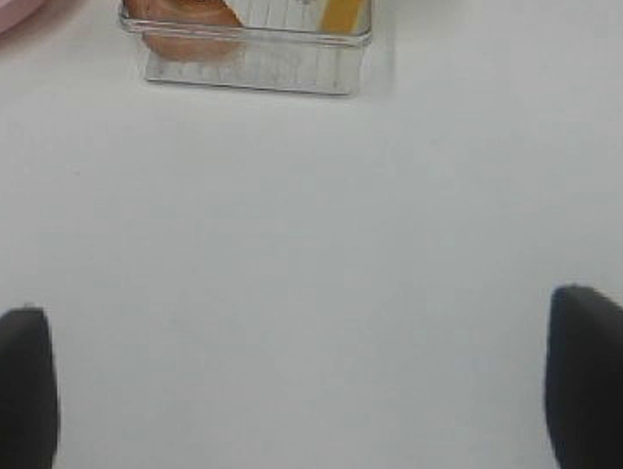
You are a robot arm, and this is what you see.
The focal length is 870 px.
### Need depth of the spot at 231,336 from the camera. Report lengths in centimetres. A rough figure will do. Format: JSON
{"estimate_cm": 39}

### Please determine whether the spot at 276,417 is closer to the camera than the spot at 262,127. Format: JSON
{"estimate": true}

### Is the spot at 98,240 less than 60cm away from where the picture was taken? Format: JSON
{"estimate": true}

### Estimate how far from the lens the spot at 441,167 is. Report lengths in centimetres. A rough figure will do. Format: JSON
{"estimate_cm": 45}

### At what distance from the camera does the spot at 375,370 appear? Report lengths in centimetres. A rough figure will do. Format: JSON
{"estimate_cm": 38}

